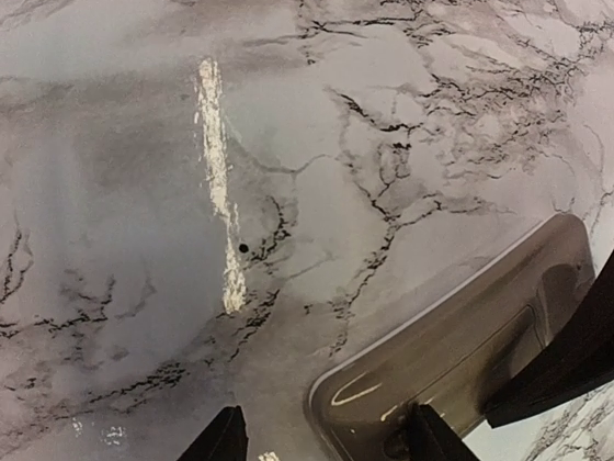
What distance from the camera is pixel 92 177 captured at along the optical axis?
9.1cm

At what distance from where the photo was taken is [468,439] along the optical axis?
0.415 ft

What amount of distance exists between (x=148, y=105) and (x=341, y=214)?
6.6 centimetres

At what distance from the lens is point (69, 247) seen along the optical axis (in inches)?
3.50

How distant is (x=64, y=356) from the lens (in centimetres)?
8.7

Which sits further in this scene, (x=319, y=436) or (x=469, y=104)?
(x=469, y=104)

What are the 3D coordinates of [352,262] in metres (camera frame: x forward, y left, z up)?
(0.113, -0.014, -0.010)

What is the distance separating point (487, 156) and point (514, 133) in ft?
0.07

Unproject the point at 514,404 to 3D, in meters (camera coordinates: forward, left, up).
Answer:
(0.093, -0.063, -0.054)

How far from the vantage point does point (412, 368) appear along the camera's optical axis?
0.10 meters

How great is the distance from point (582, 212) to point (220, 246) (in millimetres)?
171

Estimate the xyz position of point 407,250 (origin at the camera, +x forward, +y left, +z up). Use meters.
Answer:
(0.119, -0.033, -0.007)

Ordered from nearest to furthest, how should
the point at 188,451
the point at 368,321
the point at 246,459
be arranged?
1. the point at 188,451
2. the point at 246,459
3. the point at 368,321

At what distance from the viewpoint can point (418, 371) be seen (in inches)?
3.80

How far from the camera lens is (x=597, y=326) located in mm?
79

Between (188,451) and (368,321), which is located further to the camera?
(368,321)

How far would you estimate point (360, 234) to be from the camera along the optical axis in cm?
11.4

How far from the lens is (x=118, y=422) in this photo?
0.09 m

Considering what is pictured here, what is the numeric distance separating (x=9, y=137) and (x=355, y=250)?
0.370ft

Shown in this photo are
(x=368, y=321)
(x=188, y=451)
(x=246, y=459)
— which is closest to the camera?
(x=188, y=451)

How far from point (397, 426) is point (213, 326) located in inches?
2.32

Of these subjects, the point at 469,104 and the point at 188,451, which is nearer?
the point at 188,451

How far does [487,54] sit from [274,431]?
0.17 meters
